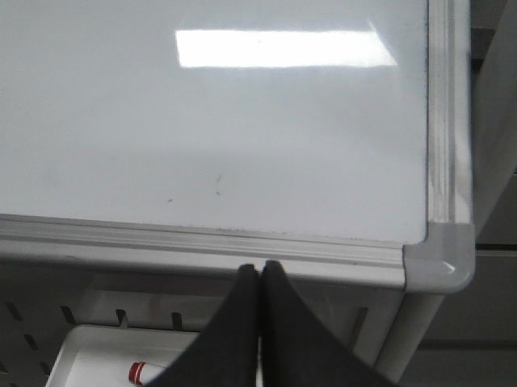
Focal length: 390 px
Is the gap between the fingertips and the white tray @ column 98, row 364 smaller than 4 inches? (Y/N)
N
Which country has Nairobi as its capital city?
Kenya
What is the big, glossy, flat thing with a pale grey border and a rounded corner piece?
A framed white panel, like a whiteboard
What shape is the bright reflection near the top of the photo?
Roughly a rectangle
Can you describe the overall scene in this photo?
A large, smooth white panel with a pale grey frame fills most of the view, and a bright light reflects off it. Below it are dark grey surfaces with slots and part of a white tray holding a small object with a red end. A dark, blurry shape sticks up from the bottom edge, probably part of the gripper.
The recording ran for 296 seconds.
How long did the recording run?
296 seconds
